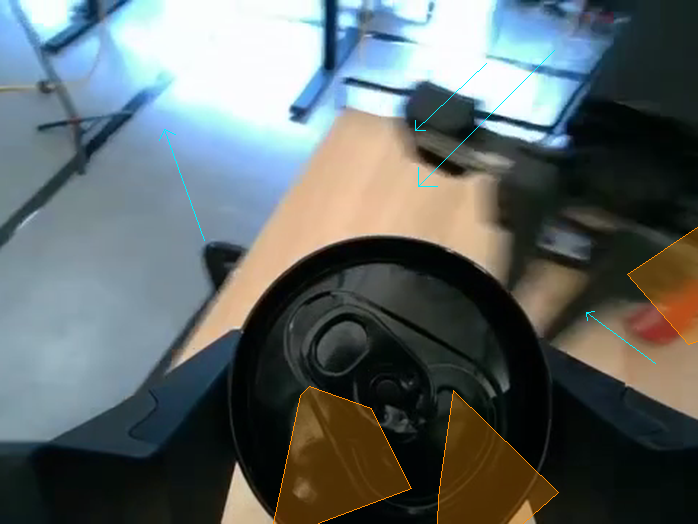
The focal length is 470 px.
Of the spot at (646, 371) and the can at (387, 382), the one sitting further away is the spot at (646, 371).
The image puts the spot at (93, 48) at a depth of 92.8in.
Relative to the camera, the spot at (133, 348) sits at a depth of 54.7in.
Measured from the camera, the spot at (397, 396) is 3.4in away.
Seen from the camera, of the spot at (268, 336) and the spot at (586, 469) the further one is the spot at (268, 336).
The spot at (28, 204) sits 67.3in from the camera.
